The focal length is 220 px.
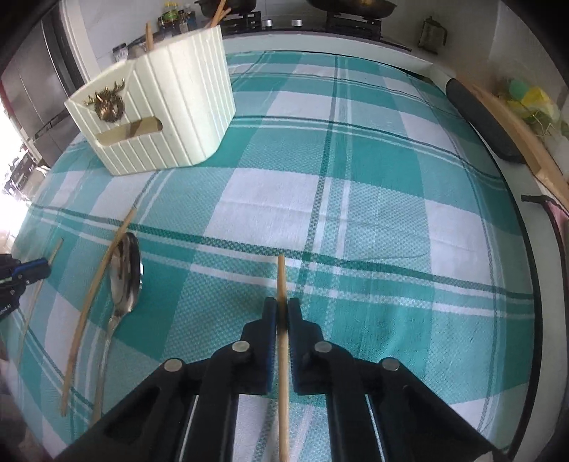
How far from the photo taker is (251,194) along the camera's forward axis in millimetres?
176

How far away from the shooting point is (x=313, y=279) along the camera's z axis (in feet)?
0.464

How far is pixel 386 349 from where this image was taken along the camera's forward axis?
0.117m

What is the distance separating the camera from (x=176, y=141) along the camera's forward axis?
166 millimetres

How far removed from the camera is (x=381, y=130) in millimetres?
214

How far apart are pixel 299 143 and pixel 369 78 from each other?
0.284 m

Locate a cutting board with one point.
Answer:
(512, 117)

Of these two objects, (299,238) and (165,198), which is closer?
(299,238)

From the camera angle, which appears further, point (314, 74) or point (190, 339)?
point (314, 74)

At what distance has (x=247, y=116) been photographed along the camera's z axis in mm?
236

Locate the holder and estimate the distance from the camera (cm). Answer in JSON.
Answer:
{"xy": [157, 107], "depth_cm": 13.0}

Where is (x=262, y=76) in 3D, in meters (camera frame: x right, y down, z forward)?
(-0.032, -0.303, 0.303)

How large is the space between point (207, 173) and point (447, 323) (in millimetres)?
240

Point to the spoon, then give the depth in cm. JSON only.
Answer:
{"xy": [123, 274], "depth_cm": 12.9}

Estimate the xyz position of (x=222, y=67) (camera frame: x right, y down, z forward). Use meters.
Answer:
(-0.062, -0.189, 0.168)

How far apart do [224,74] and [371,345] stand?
0.283m

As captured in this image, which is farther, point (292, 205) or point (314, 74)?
point (314, 74)

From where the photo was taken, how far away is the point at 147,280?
146mm

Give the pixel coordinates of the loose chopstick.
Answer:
[91, 291]

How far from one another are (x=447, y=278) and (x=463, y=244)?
4.3 centimetres

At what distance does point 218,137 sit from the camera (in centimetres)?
20.0
